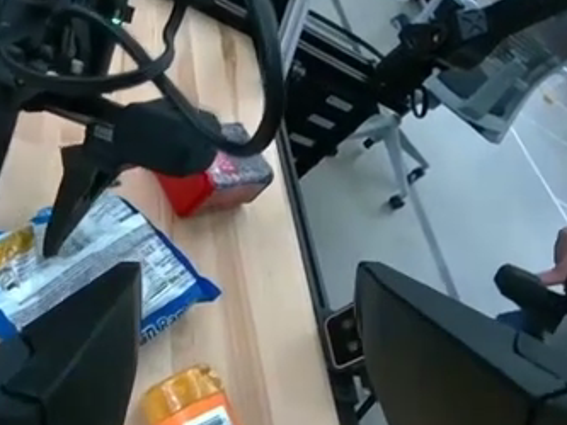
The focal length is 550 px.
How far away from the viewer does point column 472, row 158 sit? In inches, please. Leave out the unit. 140.9
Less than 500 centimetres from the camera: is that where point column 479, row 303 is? Yes
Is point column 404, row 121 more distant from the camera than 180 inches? No
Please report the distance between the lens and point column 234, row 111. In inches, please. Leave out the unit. 22.8
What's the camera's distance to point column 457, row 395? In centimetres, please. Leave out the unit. 7.8
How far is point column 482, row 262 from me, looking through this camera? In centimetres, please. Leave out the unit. 282.4
